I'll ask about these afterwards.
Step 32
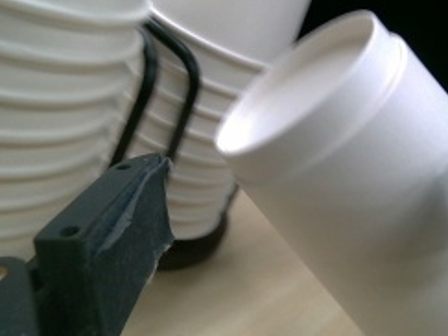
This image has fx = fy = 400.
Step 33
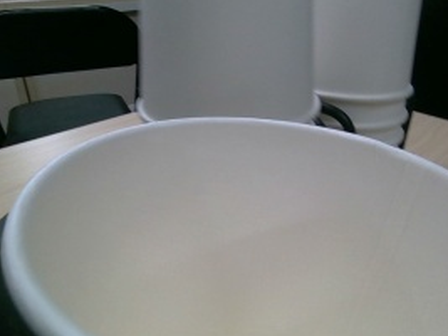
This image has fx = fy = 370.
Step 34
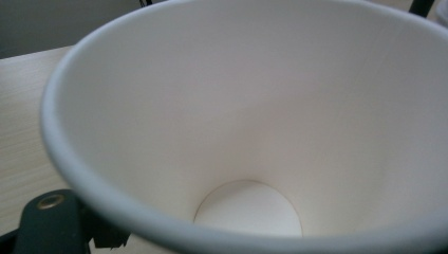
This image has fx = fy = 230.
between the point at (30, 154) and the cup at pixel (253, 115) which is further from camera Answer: the point at (30, 154)
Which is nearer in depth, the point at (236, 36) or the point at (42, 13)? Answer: the point at (236, 36)
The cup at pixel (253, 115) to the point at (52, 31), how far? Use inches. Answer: 58.9 inches
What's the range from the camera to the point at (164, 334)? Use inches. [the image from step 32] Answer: 8.5 inches
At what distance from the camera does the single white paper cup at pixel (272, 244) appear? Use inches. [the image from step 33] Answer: 4.1 inches
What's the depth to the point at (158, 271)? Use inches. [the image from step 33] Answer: 3.8 inches
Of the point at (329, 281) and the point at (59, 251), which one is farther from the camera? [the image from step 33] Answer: the point at (329, 281)
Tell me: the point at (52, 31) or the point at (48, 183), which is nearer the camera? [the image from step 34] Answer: the point at (48, 183)
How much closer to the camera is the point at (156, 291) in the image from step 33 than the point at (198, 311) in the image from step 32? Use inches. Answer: 5.5 inches
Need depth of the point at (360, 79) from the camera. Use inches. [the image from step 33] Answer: 8.4 inches
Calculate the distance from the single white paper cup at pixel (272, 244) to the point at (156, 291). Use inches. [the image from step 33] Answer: 1.4 inches
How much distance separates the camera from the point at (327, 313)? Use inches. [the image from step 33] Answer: 3.8 inches
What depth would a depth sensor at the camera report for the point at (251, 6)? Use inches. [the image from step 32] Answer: 7.4 inches
